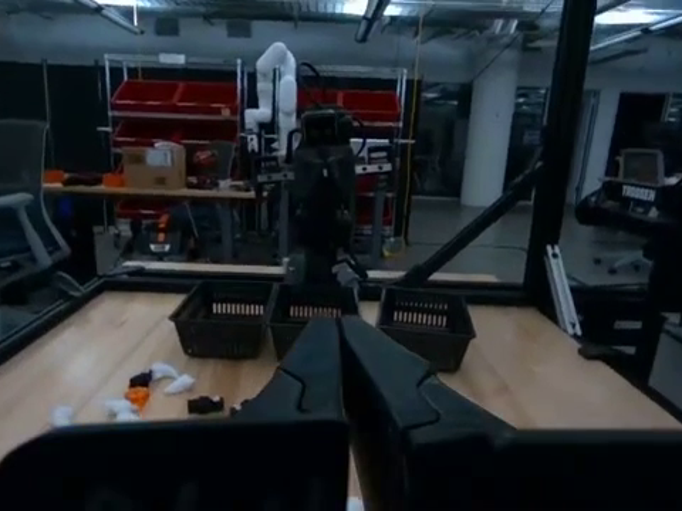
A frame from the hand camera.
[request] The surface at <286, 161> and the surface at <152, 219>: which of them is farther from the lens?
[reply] surface at <152, 219>
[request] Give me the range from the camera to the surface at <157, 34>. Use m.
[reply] 4.37
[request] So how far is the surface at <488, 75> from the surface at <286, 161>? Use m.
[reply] 4.28
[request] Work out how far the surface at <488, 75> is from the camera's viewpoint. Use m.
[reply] 4.36
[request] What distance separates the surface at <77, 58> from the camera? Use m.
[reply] 4.33
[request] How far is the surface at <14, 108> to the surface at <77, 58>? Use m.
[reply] 0.95
